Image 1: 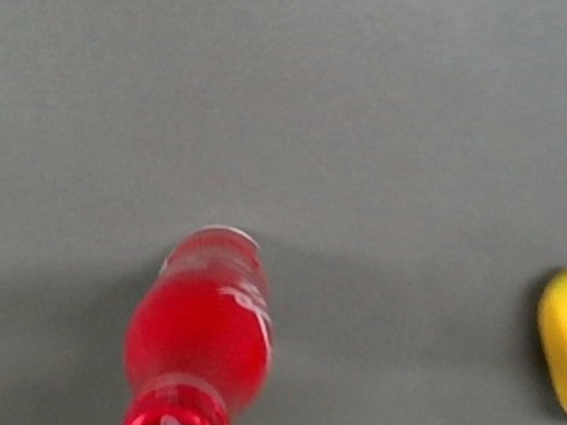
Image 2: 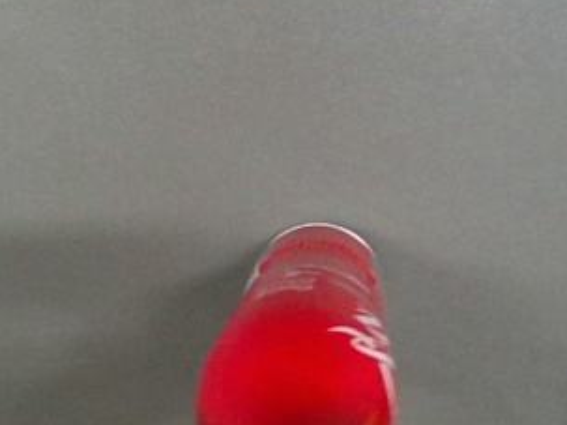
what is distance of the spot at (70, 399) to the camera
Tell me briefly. Looks like 30.6 cm.
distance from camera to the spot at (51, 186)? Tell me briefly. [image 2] I'd say 29.2 cm.
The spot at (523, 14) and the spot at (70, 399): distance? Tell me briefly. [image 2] roughly 24.4 cm
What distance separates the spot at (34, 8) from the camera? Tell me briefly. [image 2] Around 28.2 cm.
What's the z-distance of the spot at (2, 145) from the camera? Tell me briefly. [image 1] 34.9 cm.
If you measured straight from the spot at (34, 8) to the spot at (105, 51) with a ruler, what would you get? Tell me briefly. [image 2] It's about 3.2 cm.
